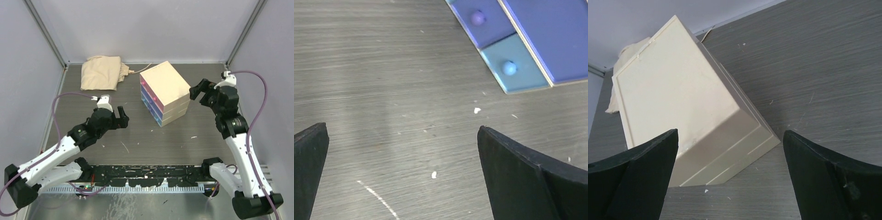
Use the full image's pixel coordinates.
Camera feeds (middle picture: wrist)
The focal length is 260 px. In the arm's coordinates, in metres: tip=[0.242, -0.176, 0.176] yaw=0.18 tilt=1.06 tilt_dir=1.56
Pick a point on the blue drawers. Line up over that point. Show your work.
Blue drawers: at (536, 16)
Going straight down, the gripper lands at: (357, 134)
Gap right in the image ≈ 0.151 m
Gap up in the image ≈ 0.116 m
Image right, in the arm's axes = (cos(yaw), sin(yaw)) = (cos(0.18), sin(0.18)) = (0.984, 0.179)
Image up, in the arm's axes = (-sin(yaw), cos(yaw)) = (-0.179, 0.984)
Move = gap right · image right + gap up · image up = 0.151 · (0.984, 0.179) + 0.116 · (-0.179, 0.984) = (0.128, 0.141) m
Target = tip + move = (0.242, -0.176) + (0.128, 0.141) = (0.370, -0.035) m
Distance to move = √(0.128² + 0.141²) = 0.190 m
Lined up already (within 0.02 m)? 0.190 ≥ 0.02, so no
